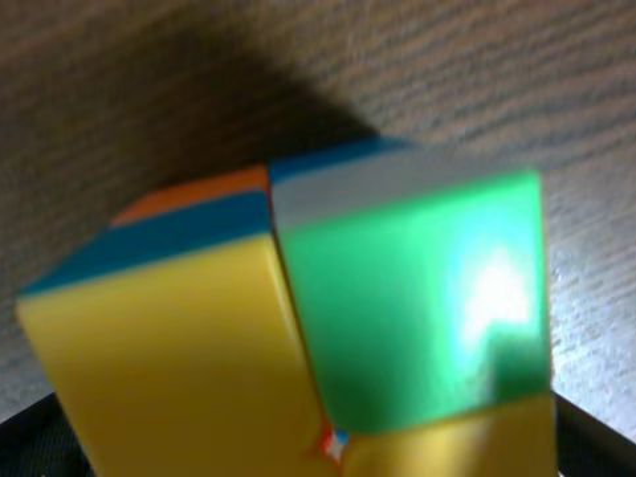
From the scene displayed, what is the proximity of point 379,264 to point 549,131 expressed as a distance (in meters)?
0.070

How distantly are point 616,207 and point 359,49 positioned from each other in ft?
0.217

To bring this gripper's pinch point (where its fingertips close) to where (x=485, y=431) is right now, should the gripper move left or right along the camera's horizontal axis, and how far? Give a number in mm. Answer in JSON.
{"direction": "right", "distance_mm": 24}

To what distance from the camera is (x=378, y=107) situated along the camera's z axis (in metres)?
0.084

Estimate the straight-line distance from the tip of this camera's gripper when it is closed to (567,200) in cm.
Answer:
7.3

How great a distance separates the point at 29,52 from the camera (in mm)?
73

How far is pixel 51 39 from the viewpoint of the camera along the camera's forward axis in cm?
7.3

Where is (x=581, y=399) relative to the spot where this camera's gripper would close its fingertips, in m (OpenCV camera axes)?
(0.072, 0.006, 0.016)

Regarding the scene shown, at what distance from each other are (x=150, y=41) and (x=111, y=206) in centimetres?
3.2

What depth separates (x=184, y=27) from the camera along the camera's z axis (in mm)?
75

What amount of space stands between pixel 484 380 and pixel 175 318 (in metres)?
0.032

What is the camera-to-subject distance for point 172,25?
0.247 feet

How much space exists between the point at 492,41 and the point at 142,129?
69mm

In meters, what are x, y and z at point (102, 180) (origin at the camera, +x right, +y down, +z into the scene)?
(-0.042, -0.011, 0.081)

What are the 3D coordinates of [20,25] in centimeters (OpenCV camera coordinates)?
(-5.2, -3.7, 7.2)

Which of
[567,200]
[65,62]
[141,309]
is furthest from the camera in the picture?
[567,200]

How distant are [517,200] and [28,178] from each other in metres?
0.084

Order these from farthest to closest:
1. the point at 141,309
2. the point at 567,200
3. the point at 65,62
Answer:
the point at 567,200, the point at 65,62, the point at 141,309

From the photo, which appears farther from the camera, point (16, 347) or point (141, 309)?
point (16, 347)

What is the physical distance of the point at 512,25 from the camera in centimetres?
8.3

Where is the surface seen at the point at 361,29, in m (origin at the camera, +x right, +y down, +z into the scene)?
(0.008, -0.039, 0.080)

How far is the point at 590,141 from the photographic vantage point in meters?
0.092

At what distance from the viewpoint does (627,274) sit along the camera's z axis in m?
0.102

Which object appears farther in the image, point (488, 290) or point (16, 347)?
point (16, 347)

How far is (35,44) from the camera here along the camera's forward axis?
0.239 ft

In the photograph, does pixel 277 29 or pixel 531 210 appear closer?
pixel 531 210
